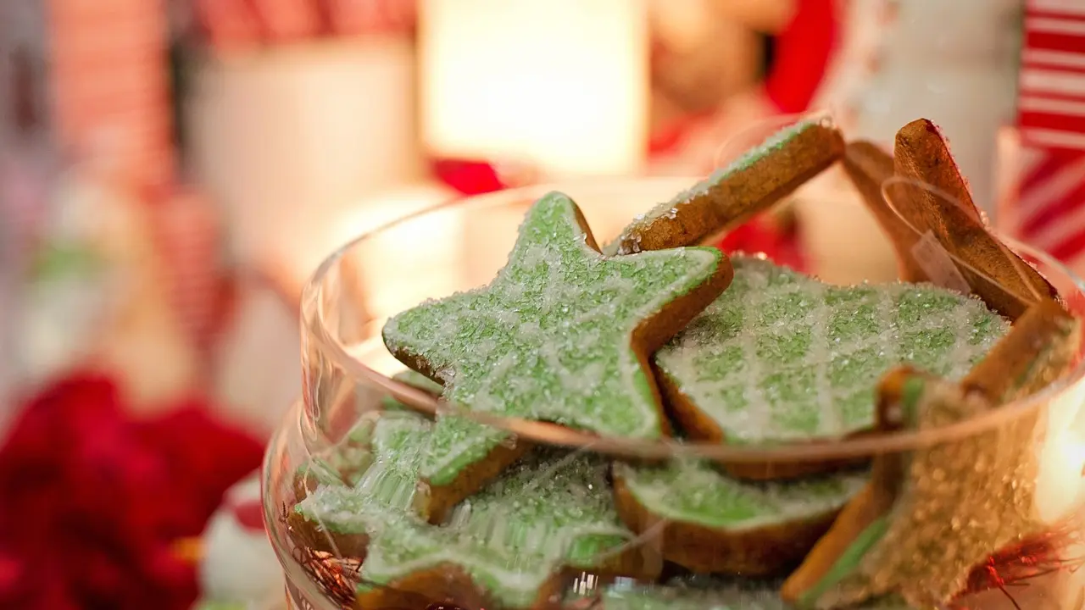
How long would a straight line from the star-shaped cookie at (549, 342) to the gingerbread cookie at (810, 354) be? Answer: 2 in
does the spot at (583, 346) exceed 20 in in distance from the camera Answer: no
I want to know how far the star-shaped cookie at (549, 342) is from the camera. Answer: 12 in
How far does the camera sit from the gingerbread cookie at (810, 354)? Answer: 12 in
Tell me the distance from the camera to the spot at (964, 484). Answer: 11 in
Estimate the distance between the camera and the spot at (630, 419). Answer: 11 in
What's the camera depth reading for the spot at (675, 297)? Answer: 12 in
